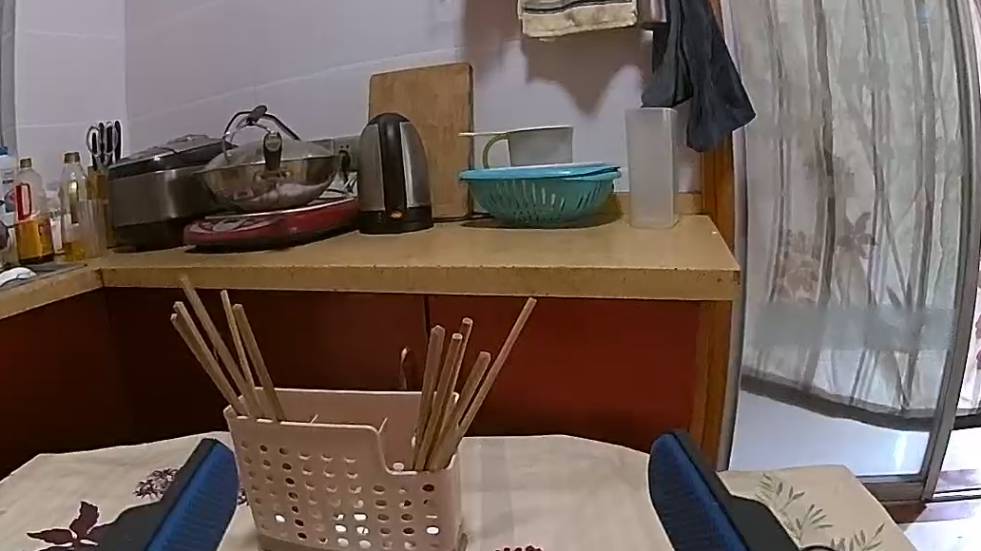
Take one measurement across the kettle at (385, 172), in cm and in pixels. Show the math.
Actual size ≈ 13.5 cm
Edges: (358, 172), (428, 172)
Size in pixels = 428 - 358 = 70 px
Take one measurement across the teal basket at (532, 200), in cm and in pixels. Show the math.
Actual size ≈ 25.2 cm
Edges: (473, 198), (608, 198)
Size in pixels = 608 - 473 = 135 px
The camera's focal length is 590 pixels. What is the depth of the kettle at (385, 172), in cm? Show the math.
Depth = focal length · actual size / size in pixels = 590 · 13.5 / 70 = 113.8 cm
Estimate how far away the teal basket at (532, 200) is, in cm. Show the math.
Depth = focal length · actual size / size in pixels = 590 · 25.2 / 135 = 110.1 cm
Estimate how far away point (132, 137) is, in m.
1.70
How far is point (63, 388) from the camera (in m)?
0.96
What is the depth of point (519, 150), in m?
1.10
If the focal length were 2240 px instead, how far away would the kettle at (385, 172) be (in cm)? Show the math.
Depth = focal length · actual size / size in pixels = 2240 · 13.5 / 70 = 432.0 cm
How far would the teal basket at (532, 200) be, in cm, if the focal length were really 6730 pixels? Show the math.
Depth = focal length · actual size / size in pixels = 6730 · 25.2 / 135 = 1256.3 cm
